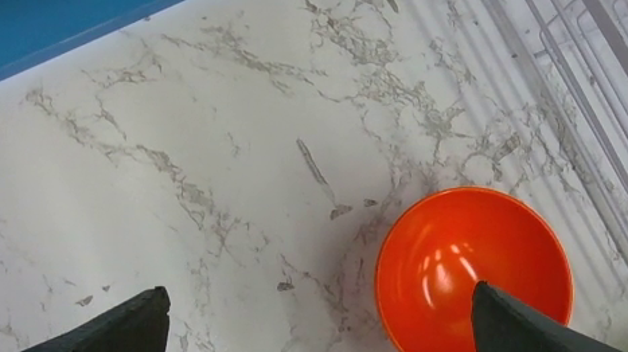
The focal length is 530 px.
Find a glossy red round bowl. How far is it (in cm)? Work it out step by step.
Pixel: (461, 237)
Endpoints: (392, 338), (545, 222)
Size in the image = √((545 − 392)² + (338 − 222)²) = 192 px
Physical size ≈ 11.1 cm
Depth = focal length × physical size ÷ size in the image = 530 × 11.1 ÷ 192 = 30.6 cm
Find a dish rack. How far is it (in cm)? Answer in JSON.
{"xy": [617, 6], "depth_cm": 39.5}
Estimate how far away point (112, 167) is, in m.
0.349
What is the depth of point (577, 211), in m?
0.364
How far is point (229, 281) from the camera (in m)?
0.341
